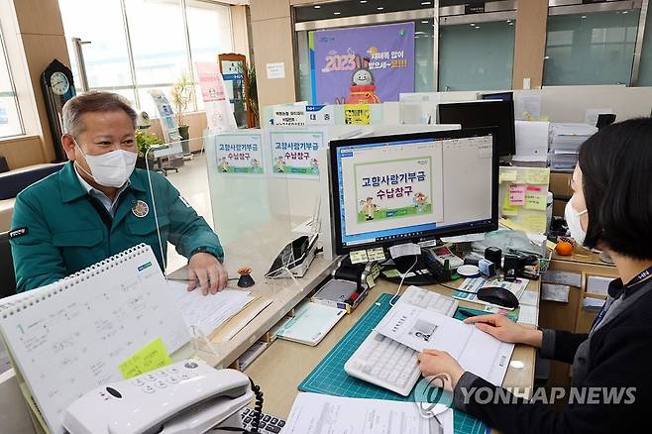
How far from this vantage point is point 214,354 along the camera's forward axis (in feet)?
3.70

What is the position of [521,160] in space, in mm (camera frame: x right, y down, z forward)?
(1113, -324, 2553)

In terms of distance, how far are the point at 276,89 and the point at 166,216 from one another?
4930mm

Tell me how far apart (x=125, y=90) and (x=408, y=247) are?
7.90m

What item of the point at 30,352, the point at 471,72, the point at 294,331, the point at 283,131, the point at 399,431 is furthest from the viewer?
the point at 471,72

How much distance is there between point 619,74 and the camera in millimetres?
4809

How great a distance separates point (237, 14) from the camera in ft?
34.0

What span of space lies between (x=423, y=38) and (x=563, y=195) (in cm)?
381

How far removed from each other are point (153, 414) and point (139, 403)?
0.04 metres

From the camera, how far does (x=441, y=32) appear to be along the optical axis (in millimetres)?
5480

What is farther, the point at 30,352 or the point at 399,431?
the point at 399,431

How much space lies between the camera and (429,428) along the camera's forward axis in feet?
3.05

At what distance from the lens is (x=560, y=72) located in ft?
16.5

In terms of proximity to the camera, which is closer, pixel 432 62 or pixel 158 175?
pixel 158 175

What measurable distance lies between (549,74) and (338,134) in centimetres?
417

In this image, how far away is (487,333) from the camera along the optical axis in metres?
1.25

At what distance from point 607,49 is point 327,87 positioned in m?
3.31

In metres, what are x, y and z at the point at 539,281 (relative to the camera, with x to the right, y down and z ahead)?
(0.76, 0.23, 1.60)

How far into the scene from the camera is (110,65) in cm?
778

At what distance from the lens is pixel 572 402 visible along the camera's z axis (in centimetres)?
90

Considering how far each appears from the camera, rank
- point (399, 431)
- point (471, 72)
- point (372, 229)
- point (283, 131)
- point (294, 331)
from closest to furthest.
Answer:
point (399, 431), point (294, 331), point (372, 229), point (283, 131), point (471, 72)

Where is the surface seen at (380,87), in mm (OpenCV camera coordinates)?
(732, -1721, 5977)

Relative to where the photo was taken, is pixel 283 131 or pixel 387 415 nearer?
pixel 387 415
